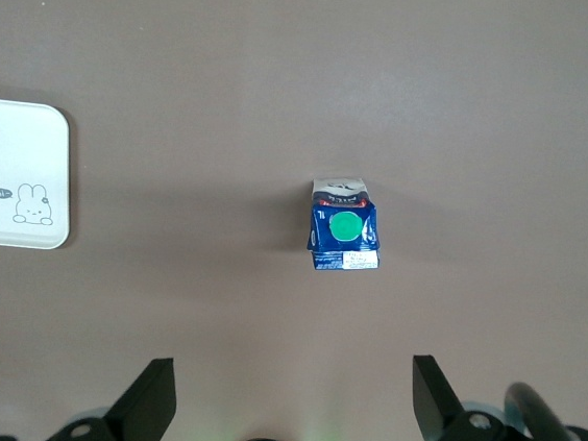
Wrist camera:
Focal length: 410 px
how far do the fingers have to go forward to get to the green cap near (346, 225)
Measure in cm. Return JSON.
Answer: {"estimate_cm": 30.2}
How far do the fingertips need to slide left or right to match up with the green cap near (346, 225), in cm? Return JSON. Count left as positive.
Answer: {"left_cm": -4.3}
